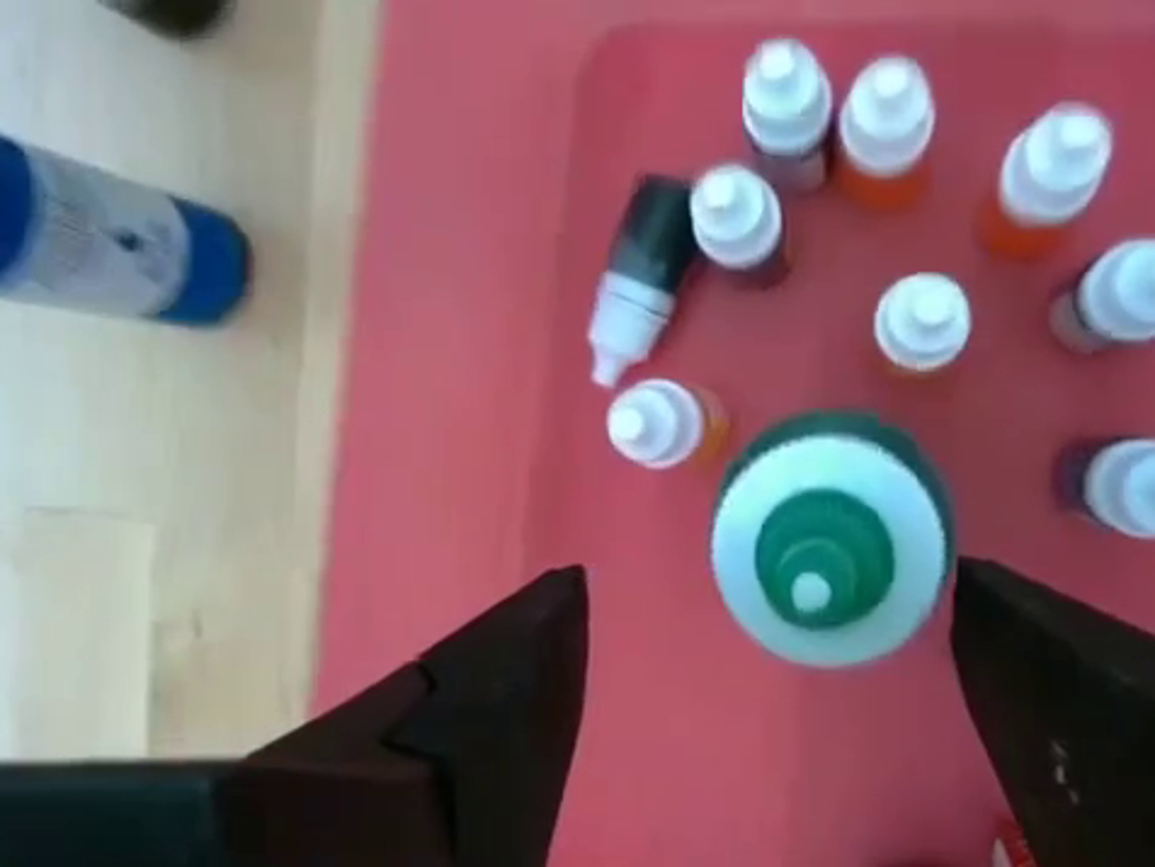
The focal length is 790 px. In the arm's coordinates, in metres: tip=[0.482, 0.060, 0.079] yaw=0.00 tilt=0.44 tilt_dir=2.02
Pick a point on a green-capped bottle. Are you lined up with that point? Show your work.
Green-capped bottle: at (833, 530)
Going straight down, the gripper lands at: (763, 584)
Gap right in the picture ≈ 0.010 m
Gap up in the picture ≈ 0.009 m
Picture right, in the arm's axes = (cos(yaw), sin(yaw)) = (cos(0.00), sin(0.00)) = (1.000, 0.000)
Picture up, in the arm's axes = (-sin(yaw), cos(yaw)) = (0.000, 1.000)
Move = gap right · picture right + gap up · picture up = 0.010 · (1.000, 0.000) + 0.009 · (0.000, 1.000) = (0.010, 0.009) m
Target = tip + move = (0.482, 0.060) + (0.010, 0.009) = (0.492, 0.069) m
Length of the move = √(0.010² + 0.009²) = 0.013 m
Lined up (within 0.02 m)? 0.013 < 0.02, so yes
